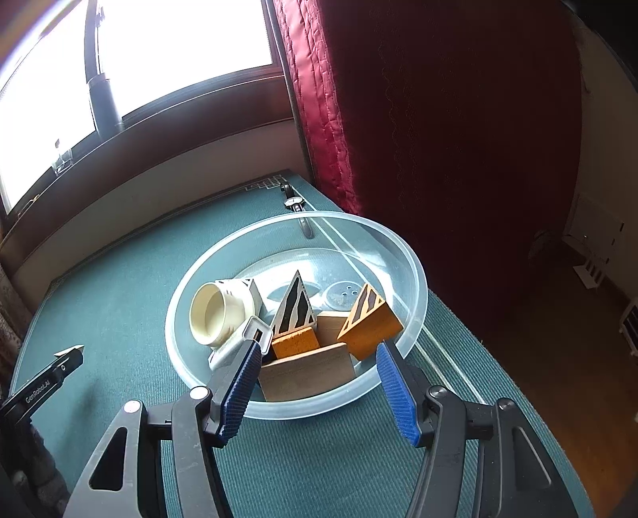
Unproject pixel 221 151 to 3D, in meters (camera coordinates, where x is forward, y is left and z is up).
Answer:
(0.449, 0.216, 0.279)

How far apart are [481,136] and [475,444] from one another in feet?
1.505

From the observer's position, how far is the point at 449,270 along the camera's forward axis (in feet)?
1.586

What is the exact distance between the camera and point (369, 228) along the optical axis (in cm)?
24.7

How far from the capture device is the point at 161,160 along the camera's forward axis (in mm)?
399

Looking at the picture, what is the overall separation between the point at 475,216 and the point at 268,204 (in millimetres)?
406

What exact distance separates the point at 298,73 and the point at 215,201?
30.4 cm

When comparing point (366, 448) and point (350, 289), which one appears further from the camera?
point (350, 289)

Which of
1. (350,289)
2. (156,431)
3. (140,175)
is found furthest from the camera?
(140,175)

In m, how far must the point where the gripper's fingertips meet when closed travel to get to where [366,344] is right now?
0.049

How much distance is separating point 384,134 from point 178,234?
1.222ft

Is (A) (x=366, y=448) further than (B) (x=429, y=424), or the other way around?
(A) (x=366, y=448)

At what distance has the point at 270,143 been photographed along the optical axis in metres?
0.482

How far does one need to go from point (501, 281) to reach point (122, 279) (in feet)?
3.270

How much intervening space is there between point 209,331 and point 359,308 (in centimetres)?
12.2

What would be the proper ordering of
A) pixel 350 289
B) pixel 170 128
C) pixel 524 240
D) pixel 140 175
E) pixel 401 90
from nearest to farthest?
1. pixel 350 289
2. pixel 401 90
3. pixel 170 128
4. pixel 140 175
5. pixel 524 240

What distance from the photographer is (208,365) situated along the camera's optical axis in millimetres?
174

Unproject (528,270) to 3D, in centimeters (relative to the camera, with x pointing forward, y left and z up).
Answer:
(73.6, -84.4, 3.9)

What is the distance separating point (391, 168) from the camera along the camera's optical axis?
316 millimetres

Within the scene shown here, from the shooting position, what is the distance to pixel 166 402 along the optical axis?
16.0 cm

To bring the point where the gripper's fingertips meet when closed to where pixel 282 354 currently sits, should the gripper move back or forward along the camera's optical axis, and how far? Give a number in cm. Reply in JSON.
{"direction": "forward", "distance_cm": 2.7}

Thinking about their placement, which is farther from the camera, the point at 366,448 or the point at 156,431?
the point at 366,448

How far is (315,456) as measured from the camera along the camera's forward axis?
0.127m

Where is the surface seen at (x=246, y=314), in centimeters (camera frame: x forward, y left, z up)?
(17.6, 5.5, -2.5)

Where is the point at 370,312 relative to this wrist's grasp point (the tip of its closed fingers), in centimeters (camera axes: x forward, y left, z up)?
(3.1, -3.2, 1.5)

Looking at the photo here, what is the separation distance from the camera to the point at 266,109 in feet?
1.402

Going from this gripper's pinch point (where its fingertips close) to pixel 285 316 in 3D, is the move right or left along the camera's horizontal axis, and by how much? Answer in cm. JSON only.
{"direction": "left", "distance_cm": 2.6}
